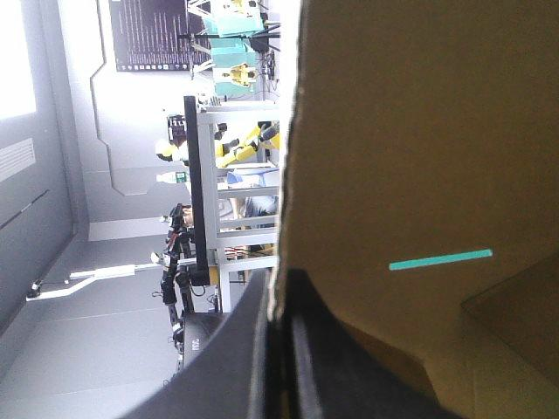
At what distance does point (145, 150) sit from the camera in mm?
5137

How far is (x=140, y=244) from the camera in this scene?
206.87 inches

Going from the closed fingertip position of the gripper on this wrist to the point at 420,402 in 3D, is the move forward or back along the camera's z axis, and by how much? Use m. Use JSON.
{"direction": "back", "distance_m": 0.059}

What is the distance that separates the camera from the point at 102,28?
4.711 m

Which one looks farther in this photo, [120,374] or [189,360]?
[120,374]

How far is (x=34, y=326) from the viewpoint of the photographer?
12.634ft

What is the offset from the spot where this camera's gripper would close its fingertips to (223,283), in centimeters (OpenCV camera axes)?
(-25.1, 42.0, 192.4)

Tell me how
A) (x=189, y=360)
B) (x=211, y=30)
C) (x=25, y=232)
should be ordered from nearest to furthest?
1. (x=189, y=360)
2. (x=211, y=30)
3. (x=25, y=232)

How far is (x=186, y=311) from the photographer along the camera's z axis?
201.5cm

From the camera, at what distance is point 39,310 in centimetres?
396.8

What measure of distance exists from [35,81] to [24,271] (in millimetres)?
1902

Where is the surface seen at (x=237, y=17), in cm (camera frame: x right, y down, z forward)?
(-26.2, -115.0, 292.6)

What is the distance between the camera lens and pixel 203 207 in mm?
1877

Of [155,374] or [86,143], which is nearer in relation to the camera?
[155,374]

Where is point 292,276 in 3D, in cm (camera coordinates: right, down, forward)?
(0.4, 2.3, 11.1)

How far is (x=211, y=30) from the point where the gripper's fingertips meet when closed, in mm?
3119

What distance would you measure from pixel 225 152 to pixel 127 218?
2.476 meters

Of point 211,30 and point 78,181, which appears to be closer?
point 211,30

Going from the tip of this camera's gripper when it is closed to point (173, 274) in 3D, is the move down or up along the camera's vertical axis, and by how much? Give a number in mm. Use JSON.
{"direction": "down", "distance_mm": 367}

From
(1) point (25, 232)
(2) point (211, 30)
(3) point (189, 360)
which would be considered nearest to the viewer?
(3) point (189, 360)

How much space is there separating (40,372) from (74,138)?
2.612 meters

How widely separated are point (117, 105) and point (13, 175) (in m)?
1.417

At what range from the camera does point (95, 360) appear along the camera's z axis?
3.462 metres

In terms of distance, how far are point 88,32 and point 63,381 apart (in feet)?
11.436

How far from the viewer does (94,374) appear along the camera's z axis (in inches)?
131.40

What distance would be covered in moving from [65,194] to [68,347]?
2022 millimetres

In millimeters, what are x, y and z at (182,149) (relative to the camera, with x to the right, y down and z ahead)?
(-693, -287, 3219)
